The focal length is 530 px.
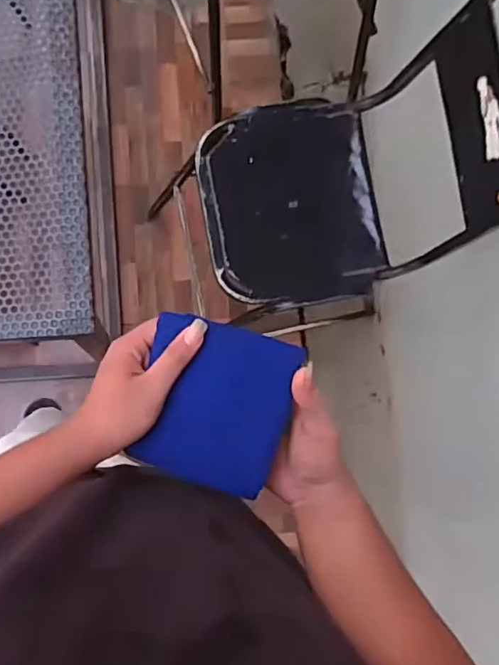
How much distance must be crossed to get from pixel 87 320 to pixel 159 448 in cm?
33.4

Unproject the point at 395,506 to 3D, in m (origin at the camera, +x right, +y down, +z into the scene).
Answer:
(0.346, 0.472, 1.456)

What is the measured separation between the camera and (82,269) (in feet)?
2.349

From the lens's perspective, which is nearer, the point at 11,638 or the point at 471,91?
the point at 11,638

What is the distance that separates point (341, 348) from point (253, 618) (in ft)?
4.091

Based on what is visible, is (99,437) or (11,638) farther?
(99,437)

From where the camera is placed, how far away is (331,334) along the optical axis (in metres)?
1.522

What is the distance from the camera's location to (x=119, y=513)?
1.133ft

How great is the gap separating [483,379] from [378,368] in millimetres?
404

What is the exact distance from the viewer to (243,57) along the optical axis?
1.584m

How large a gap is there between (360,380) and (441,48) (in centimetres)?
81.0

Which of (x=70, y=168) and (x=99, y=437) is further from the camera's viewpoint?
(x=70, y=168)

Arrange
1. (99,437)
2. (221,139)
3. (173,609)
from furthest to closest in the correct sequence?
(221,139)
(99,437)
(173,609)

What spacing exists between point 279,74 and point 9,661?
5.433 ft

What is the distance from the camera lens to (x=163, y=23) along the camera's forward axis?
5.135 feet

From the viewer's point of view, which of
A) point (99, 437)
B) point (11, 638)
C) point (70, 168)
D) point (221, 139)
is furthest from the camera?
point (221, 139)

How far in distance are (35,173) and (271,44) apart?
1066mm

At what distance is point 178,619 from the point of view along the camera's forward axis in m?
0.271

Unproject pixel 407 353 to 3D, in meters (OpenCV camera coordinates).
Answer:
(0.322, 0.069, 1.315)

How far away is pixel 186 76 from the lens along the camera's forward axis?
1.545 metres

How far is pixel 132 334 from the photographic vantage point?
43.9cm

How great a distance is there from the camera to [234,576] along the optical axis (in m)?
0.344

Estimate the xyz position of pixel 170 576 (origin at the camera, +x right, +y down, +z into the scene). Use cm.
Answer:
(-5.1, 15.2, 30.4)
